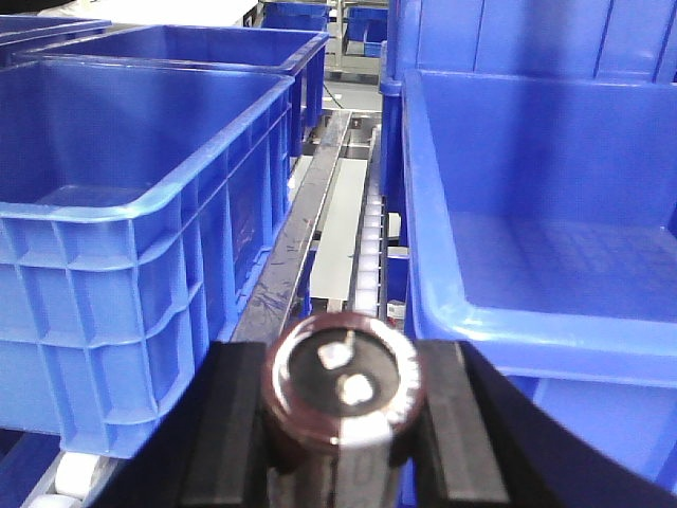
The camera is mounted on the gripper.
- camera to the point at x=427, y=336 distance pls
A. 18.7 cm
B. 32.5 cm
- A.
- I wonder if the point at x=351, y=403 is further away from the camera than the point at x=440, y=96.
A. Yes
B. No
- B.
- For this image, is the point at x=384, y=73 less than 30 cm away from the camera?
A. No
B. Yes
- A.
- Which one's further back, the point at x=199, y=182 or the point at x=381, y=86?
A. the point at x=381, y=86
B. the point at x=199, y=182
- A.
- What's the as-the-crow-flies distance from the point at x=427, y=336 to the point at x=384, y=73?
A. 11.0 cm
B. 51.3 cm
C. 5.1 cm
D. 23.7 cm
- B.
- Tell me if the point at x=184, y=432 is nearer to the camera than 4 cm.
A. Yes
B. No
- B.
